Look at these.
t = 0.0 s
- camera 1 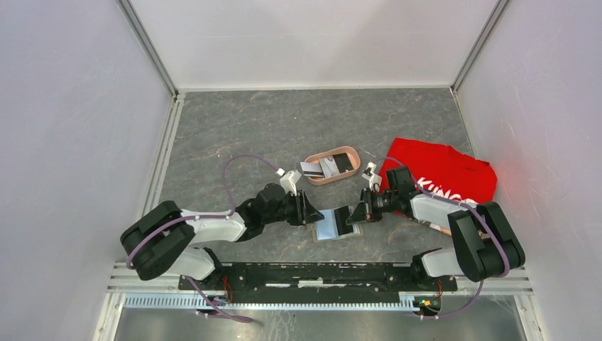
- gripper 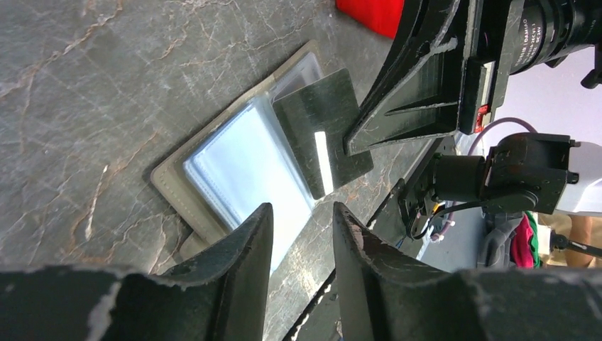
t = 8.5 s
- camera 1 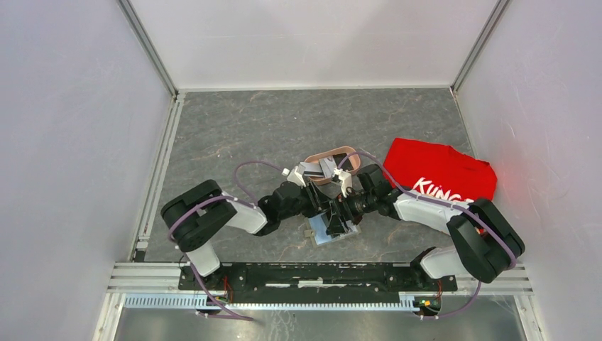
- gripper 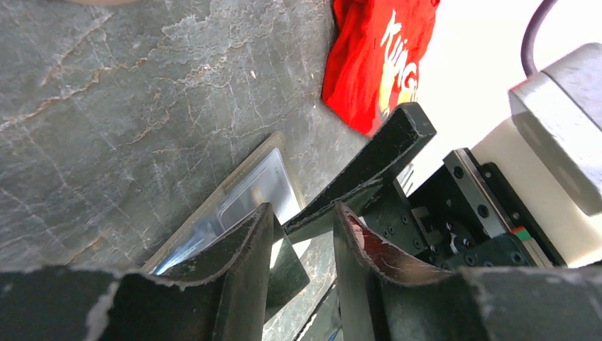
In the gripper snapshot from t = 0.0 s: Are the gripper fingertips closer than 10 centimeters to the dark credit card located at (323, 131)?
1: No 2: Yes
2: Yes
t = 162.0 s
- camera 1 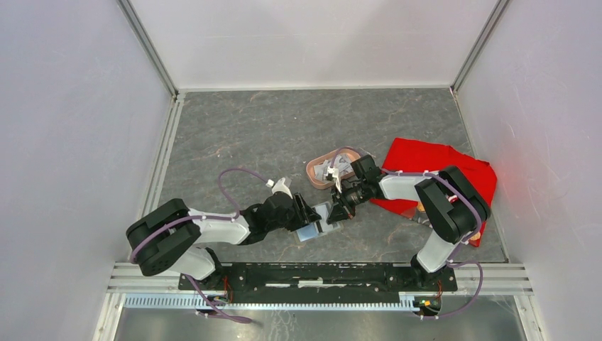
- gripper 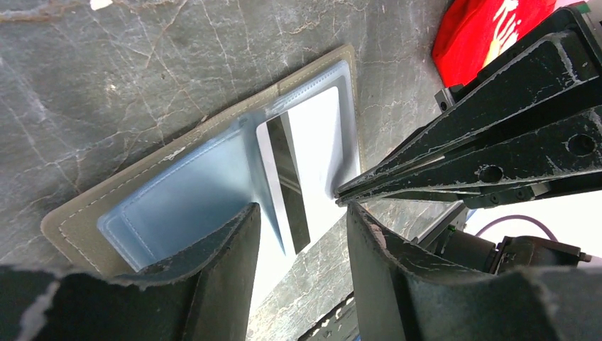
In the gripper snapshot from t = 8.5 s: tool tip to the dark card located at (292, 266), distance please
6 centimeters.
